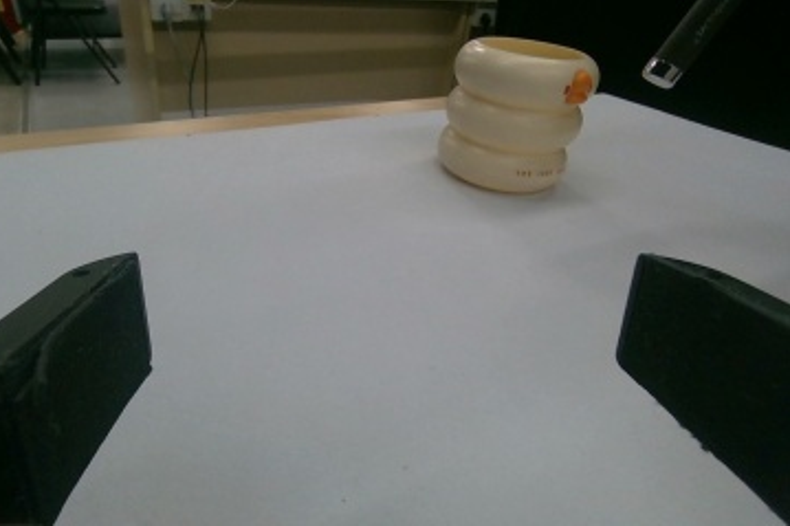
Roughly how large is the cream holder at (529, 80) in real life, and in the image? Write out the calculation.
Physical size ≈ 9.7 cm
Edges: (447, 101), (578, 128)
Size in pixels = sqrt((578 - 447)^2 + (128 - 101)^2) = 134 px
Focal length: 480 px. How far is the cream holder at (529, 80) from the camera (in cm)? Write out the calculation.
Distance from the camera = focal length * physical size / size in pixels = 480 * 9.7 / 134 = 34.7 cm
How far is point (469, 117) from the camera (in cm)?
35.5
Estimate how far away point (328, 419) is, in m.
0.19
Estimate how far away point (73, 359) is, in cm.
6.6
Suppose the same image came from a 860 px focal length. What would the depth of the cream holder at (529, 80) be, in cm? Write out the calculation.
Distance from the camera = focal length * physical size / size in pixels = 860 * 9.7 / 134 = 62.3 cm
